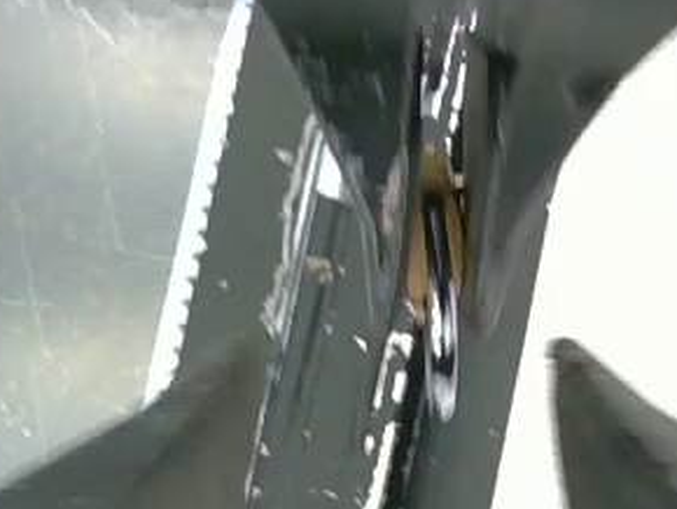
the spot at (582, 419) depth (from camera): 0.124 meters
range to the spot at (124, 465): 0.094 meters
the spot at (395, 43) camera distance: 0.117 meters
